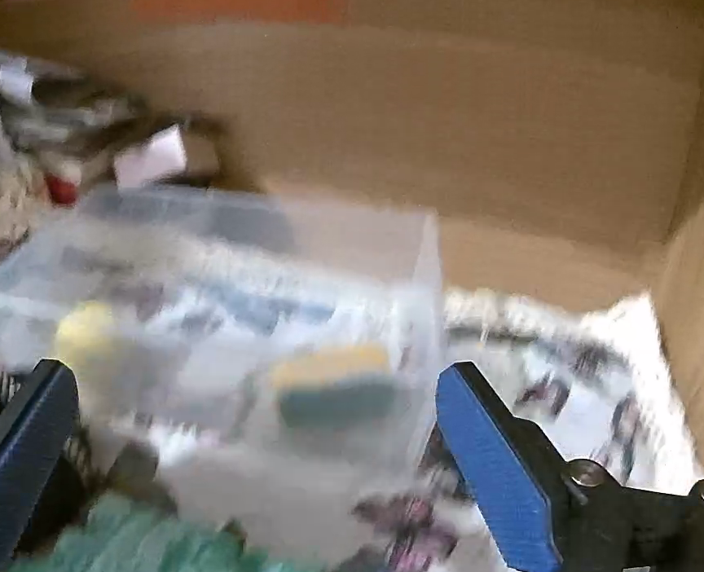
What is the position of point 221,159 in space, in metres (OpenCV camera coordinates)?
(-0.123, -0.121, 0.459)

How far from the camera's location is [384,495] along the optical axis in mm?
242

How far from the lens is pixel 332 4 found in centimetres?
36.9

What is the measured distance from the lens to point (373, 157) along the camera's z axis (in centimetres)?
43.3

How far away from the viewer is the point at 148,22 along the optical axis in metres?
0.399

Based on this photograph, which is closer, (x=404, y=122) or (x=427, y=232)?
(x=427, y=232)

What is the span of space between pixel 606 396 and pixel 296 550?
8.81 inches

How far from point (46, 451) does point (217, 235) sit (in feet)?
1.022

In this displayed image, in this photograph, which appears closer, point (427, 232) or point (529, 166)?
point (427, 232)

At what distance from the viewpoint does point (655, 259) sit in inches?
16.27

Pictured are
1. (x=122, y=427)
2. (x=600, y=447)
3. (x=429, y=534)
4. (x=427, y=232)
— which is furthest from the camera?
(x=427, y=232)

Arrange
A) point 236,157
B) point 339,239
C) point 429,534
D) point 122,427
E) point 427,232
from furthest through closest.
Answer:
1. point 236,157
2. point 339,239
3. point 427,232
4. point 122,427
5. point 429,534

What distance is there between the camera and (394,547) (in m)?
0.215

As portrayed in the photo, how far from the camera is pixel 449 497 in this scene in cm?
24.4

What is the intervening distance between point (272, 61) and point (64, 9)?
0.241m

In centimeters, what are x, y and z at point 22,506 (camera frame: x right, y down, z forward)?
(-5.6, 4.2, 7.0)

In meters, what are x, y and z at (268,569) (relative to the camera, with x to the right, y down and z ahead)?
(-0.025, 0.103, 0.159)

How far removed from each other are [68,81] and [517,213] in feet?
1.370

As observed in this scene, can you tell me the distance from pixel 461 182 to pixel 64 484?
37.4 centimetres

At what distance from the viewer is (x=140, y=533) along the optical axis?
16.3 cm

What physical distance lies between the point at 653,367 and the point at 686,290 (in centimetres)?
7.8

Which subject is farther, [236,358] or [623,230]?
[623,230]

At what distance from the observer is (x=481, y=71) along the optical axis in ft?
1.232
